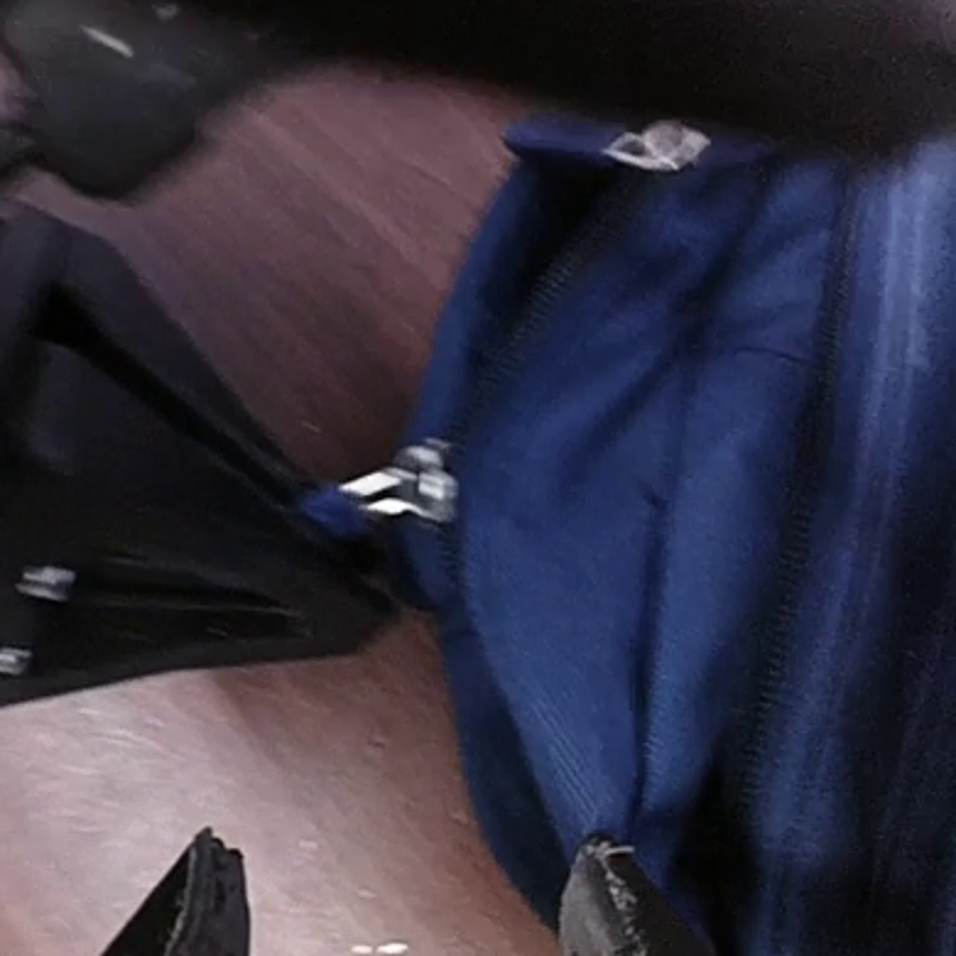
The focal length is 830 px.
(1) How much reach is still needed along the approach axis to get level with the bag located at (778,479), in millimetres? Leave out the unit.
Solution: 45
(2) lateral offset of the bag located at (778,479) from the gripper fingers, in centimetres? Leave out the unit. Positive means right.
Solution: 5.9
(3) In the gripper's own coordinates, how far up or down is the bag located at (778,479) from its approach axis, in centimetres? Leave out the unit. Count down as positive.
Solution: -3.2
